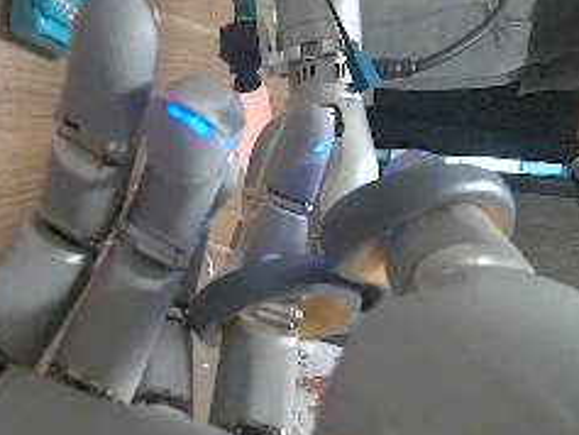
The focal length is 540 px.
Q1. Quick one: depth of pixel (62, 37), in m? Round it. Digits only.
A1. 0.31

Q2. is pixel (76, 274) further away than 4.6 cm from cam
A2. yes

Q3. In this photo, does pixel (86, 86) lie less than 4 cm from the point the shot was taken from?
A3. no

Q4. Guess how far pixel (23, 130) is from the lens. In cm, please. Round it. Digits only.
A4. 32

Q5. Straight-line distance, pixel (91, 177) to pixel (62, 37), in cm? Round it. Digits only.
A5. 26

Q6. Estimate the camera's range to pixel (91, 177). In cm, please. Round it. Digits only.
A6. 9

